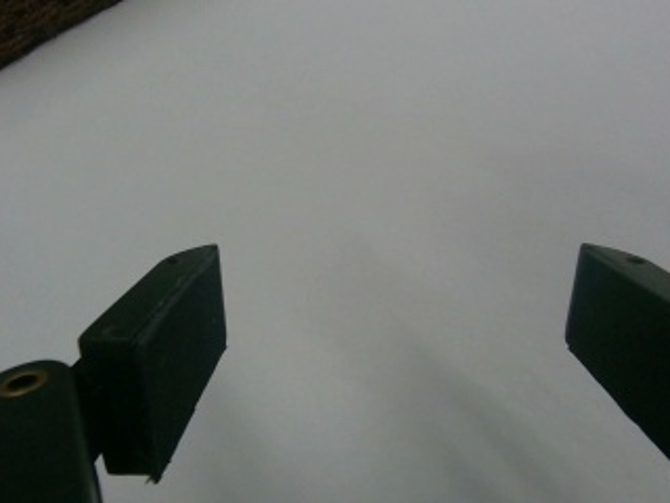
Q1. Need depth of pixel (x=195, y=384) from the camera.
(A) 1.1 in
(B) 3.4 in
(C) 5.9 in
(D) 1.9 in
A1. B

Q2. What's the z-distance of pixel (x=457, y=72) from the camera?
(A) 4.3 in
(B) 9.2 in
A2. B

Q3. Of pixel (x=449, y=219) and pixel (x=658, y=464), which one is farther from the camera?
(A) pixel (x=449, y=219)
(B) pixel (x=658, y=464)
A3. A

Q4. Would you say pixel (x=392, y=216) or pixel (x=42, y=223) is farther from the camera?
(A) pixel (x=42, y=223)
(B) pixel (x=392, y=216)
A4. A

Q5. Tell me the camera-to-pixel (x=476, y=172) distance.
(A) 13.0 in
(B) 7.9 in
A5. B

